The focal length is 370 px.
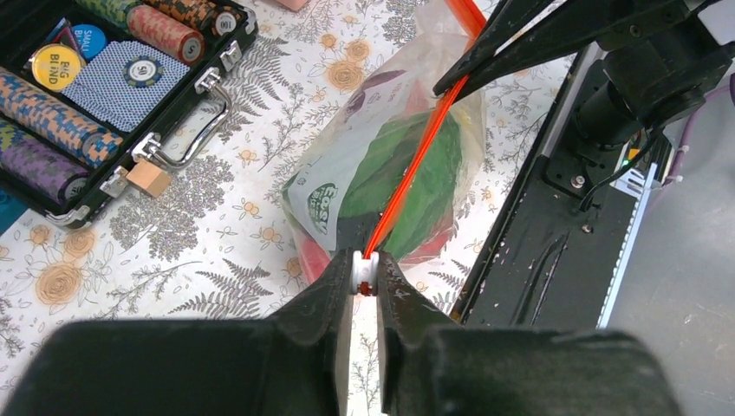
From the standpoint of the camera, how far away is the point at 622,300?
0.380m

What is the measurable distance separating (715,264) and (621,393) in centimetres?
51.6

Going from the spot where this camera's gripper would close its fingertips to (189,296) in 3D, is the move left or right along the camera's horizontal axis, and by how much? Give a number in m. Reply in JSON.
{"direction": "left", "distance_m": 0.169}

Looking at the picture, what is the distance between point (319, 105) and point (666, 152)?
420 mm

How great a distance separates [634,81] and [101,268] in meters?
0.524

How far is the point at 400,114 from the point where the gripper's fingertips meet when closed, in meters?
0.073

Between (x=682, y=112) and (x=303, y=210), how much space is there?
1.129 feet

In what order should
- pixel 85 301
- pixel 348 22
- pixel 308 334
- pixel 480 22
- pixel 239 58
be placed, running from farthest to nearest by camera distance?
pixel 348 22 > pixel 239 58 > pixel 85 301 > pixel 480 22 > pixel 308 334

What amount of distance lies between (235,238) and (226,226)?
0.052 feet

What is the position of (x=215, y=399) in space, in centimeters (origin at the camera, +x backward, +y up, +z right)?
(-3.0, -1.5, -1.3)

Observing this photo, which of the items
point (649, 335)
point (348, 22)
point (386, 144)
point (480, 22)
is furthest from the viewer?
point (348, 22)

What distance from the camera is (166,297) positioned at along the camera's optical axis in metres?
0.350

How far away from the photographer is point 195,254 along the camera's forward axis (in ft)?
1.198

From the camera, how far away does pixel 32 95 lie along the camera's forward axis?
358 millimetres

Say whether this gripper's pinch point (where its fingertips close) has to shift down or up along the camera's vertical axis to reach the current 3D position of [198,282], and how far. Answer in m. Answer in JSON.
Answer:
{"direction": "down", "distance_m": 0.049}

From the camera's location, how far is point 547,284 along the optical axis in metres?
0.380

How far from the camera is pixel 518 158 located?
0.428 m

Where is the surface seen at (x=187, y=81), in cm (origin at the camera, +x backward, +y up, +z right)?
(-38.5, 13.6, -18.9)

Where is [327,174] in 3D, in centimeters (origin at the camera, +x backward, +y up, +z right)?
(-17.8, 1.8, -2.0)

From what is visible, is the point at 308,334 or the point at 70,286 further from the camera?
the point at 70,286

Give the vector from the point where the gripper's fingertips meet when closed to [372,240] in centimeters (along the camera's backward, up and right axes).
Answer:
(1.5, 0.8, 0.3)

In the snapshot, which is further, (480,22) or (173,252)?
(173,252)

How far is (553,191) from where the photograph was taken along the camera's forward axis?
0.414 m

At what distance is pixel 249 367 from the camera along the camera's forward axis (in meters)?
0.035

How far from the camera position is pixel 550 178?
41.3 centimetres

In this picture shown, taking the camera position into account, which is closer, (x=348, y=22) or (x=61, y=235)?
(x=61, y=235)

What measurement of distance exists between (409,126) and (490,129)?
0.301 metres
